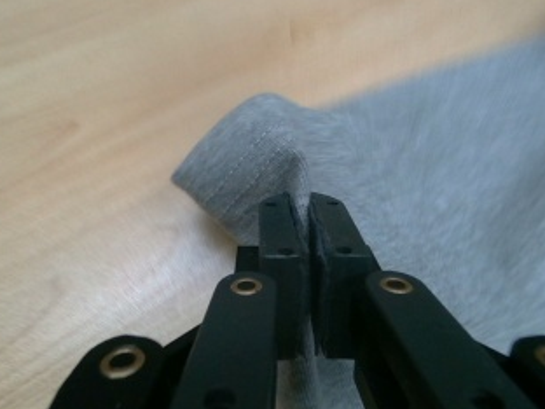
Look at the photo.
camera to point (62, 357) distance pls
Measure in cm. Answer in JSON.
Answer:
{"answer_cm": 11.6}
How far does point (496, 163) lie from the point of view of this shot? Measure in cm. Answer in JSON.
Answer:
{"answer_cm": 13.4}
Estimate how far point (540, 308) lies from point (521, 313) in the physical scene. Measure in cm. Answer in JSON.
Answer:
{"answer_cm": 0.6}
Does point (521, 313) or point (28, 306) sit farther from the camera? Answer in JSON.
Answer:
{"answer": "point (28, 306)"}
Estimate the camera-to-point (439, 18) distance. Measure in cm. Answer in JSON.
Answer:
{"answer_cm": 18.5}
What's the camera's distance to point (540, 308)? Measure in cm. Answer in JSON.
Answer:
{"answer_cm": 10.2}
